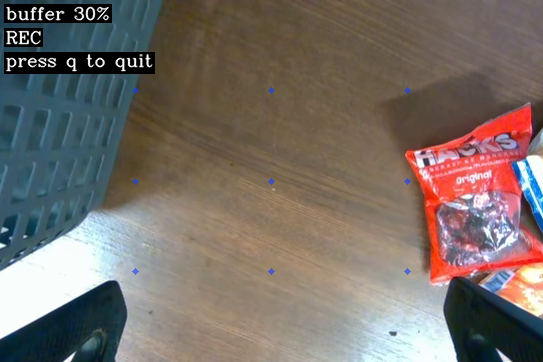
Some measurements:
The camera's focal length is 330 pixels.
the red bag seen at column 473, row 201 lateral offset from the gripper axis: 0.174 metres right
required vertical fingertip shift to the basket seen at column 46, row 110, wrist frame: 0.020 metres up
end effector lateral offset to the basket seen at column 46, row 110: 0.158 metres left
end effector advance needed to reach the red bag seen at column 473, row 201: 0.195 metres
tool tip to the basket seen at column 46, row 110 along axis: 0.140 metres
